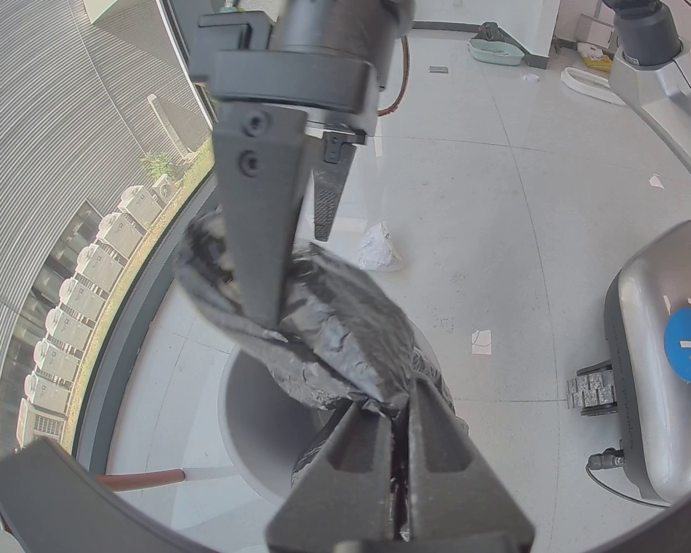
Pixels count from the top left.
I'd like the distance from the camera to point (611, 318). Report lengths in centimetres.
The camera is 25.0 centimetres from point (611, 318).
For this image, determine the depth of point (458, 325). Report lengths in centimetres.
It's 47.4 centimetres away.
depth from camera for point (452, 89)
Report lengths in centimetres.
98.7 centimetres or so.
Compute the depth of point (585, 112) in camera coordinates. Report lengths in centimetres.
Close to 77.5 centimetres.
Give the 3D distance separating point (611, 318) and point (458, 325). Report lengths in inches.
It's about 10.8 inches.
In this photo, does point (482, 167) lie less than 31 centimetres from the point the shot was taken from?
nope
